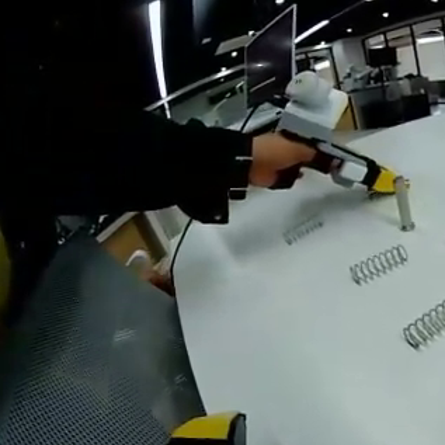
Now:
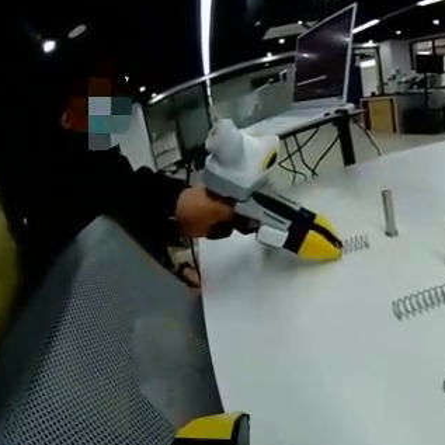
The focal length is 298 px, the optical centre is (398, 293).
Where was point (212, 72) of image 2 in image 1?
[169, 94]
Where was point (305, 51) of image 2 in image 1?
[256, 60]
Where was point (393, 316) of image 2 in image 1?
[352, 281]
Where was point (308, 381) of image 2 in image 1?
[273, 351]
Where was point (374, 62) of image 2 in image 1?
[328, 63]
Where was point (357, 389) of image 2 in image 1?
[319, 351]
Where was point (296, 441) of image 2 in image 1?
[265, 409]
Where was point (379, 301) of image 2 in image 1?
[338, 270]
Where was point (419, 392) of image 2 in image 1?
[379, 344]
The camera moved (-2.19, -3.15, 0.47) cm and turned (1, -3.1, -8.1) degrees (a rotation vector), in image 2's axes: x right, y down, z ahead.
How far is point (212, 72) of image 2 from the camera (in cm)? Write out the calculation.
Match in image 1: (169, 94)
Lens distortion: too large to triangulate
Estimated depth ≈ 358.1 cm
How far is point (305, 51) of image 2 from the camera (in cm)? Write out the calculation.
Match in image 1: (256, 60)
Lens distortion: too large to triangulate
Estimated depth ≈ 57.2 cm
